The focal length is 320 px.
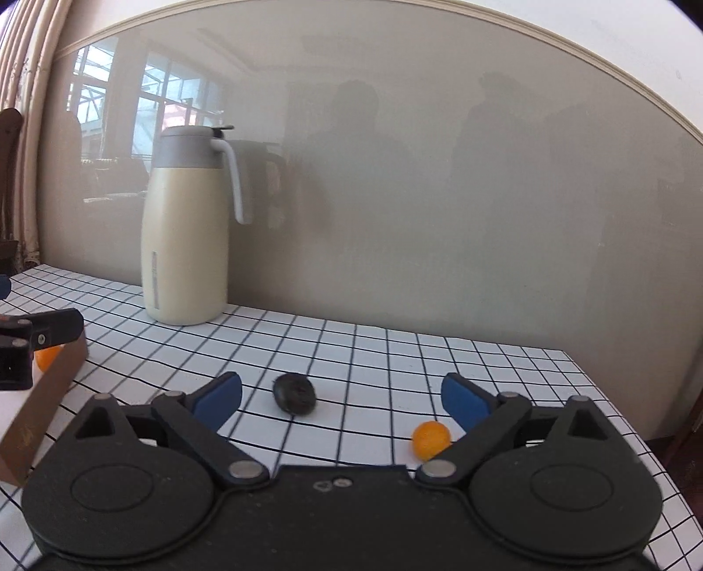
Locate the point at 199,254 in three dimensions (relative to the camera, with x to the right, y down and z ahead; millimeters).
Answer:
(-189, -59, 401)

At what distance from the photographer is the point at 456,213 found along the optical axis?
46.9 cm

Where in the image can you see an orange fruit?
(46, 356)

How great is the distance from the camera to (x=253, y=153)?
470 mm

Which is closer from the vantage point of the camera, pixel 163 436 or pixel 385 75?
pixel 163 436

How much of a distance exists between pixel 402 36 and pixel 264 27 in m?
0.227

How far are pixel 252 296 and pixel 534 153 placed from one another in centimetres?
52.5

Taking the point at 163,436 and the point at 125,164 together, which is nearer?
the point at 163,436

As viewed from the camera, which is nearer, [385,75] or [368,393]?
[368,393]

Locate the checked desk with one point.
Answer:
[396, 352]

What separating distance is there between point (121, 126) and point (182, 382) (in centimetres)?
52.4

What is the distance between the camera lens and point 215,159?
1.256ft

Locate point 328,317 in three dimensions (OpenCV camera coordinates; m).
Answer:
(-0.024, 0.030, 0.539)

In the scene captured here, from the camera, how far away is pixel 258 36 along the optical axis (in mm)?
403

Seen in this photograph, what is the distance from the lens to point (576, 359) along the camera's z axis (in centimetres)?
51.7

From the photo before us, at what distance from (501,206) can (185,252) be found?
1.520 ft

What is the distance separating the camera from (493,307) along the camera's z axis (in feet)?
1.666

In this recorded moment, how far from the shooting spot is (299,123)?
1.475 feet

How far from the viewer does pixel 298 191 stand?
0.483m
